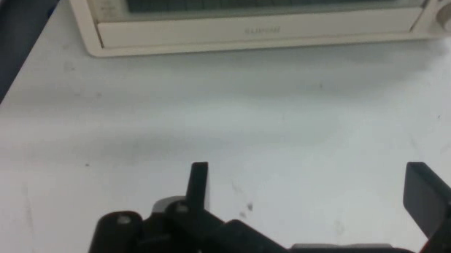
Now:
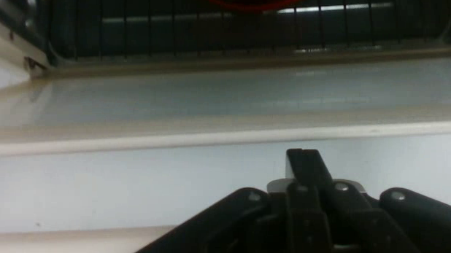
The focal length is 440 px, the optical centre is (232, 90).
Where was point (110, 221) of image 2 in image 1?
[151, 155]
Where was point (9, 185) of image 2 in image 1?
[62, 132]
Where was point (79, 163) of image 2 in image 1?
[124, 115]
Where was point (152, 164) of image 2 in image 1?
[186, 114]
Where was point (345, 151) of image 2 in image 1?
[339, 102]
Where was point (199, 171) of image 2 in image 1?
[225, 118]
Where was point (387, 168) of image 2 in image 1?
[374, 112]
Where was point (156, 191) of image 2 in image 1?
[190, 133]
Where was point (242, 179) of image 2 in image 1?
[261, 123]
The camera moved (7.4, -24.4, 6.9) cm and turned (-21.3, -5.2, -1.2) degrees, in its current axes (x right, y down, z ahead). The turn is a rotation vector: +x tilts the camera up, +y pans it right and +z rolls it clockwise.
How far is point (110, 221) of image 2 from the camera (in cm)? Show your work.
In image 1: (151, 155)
Lens distortion: small
With the camera's turn undone = (151, 155) rotated by (21.3, 5.2, 1.2) degrees = (192, -12)
Disparity in y = -12 - 221 = -233 px
Pixels from centre = -12 - 90 = -102 px
Depth = (focal length × move down - pixels from centre × move ahead) / disparity = (440 × (-24.4) - (-102) × 6.9) / (-233) = (-10736 - (-703.8)) / (-233) = -10032.2 / (-233) = 43.1 cm
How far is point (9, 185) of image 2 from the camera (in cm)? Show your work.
In image 1: (62, 132)
Lens distortion: small
With the camera's turn undone = (62, 132) rotated by (21.3, 5.2, 1.2) degrees = (103, -37)
Disparity in y = -37 - 185 = -222 px
Pixels from centre = -37 - 90 = -127 px
Depth = (focal length × move down - pixels from centre × move ahead) / disparity = (440 × (-24.4) - (-127) × 6.9) / (-222) = (-10736 - (-876.3)) / (-222) = -9859.7 / (-222) = 44.4 cm
